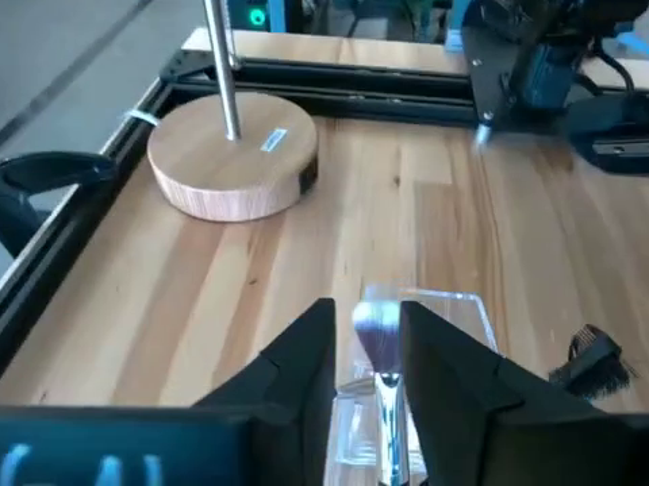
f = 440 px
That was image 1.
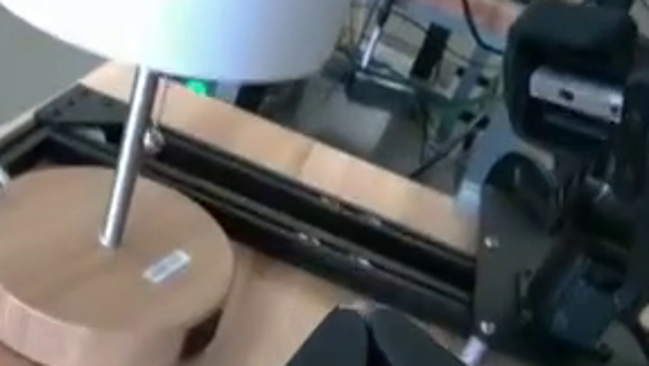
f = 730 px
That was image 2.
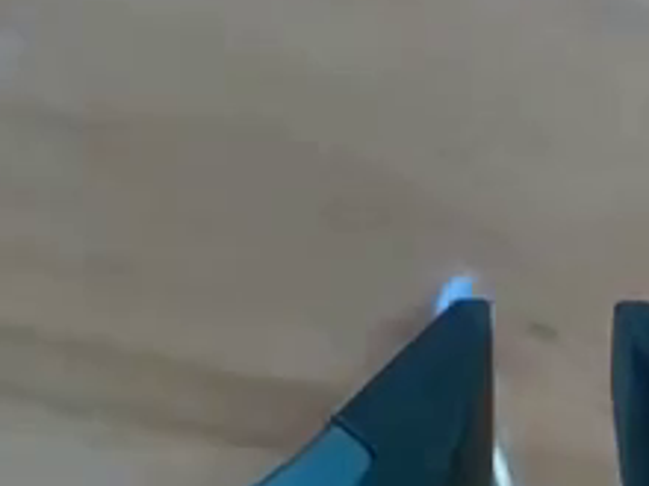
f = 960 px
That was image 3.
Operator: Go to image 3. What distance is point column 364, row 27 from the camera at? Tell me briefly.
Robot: 10.5 centimeters from the camera.
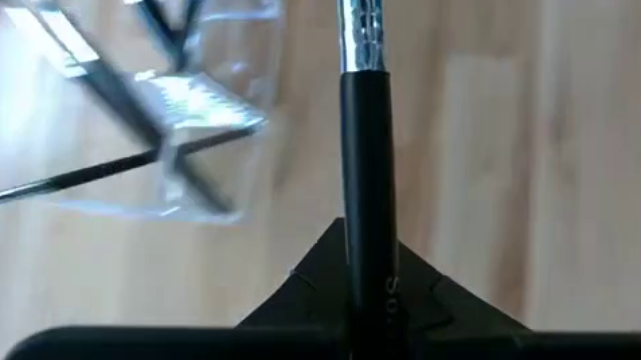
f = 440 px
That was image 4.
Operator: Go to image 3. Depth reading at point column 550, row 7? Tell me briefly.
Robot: The depth is 10.6 centimeters.
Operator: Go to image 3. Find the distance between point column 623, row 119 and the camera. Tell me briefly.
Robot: Roughly 11.3 centimeters.
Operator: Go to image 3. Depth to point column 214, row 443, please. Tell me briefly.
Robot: About 12.8 centimeters from the camera.
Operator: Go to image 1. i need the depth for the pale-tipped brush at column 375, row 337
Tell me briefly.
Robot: Its depth is about 12.8 centimeters.
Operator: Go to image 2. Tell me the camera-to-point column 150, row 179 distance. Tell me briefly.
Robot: Its depth is about 48.4 centimeters.
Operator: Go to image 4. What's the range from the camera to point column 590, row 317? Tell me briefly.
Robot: It's about 18.7 centimeters away.
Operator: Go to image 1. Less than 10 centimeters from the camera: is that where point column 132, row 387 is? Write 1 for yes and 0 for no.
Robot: 0
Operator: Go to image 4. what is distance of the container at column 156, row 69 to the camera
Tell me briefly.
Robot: Maybe 27.3 centimeters.
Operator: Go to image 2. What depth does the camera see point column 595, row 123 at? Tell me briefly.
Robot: Point column 595, row 123 sits about 26.3 centimeters away.
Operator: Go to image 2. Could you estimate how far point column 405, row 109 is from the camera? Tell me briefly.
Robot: About 238.7 centimeters from the camera.
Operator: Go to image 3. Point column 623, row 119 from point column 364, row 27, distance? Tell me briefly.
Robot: About 3.4 centimeters, straight-line.
